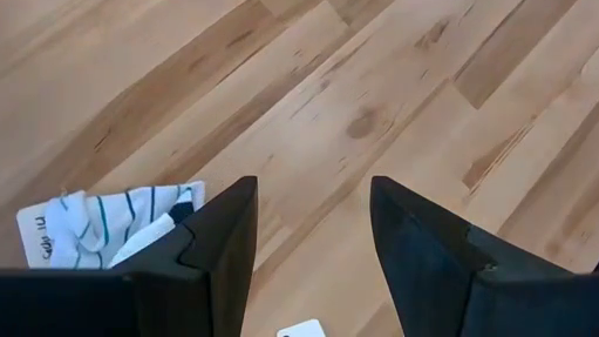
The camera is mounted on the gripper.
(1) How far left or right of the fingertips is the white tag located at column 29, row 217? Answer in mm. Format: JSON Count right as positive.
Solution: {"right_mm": -191}
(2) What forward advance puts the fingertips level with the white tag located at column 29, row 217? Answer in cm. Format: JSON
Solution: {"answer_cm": 13.2}
